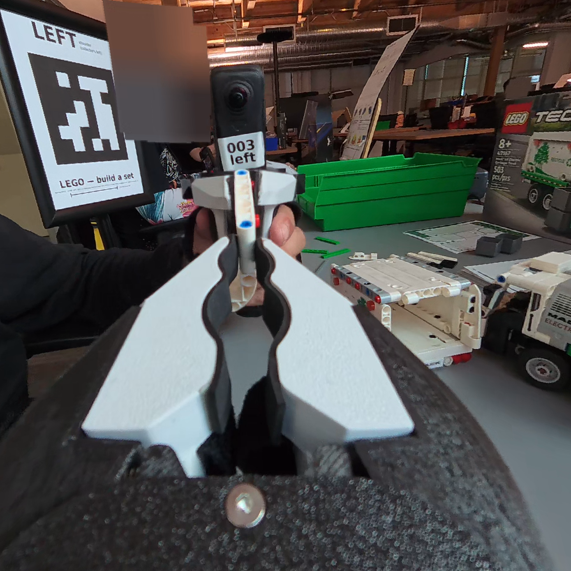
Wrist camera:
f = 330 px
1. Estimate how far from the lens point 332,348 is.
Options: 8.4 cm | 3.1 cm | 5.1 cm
8.4 cm
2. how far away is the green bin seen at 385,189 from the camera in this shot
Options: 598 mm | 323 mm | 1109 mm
598 mm
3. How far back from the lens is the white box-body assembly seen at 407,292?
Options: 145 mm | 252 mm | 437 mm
252 mm
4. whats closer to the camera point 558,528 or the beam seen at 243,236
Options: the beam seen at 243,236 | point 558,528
the beam seen at 243,236
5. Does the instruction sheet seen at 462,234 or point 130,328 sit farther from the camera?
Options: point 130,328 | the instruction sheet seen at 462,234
the instruction sheet seen at 462,234
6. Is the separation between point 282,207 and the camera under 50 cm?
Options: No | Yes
Yes
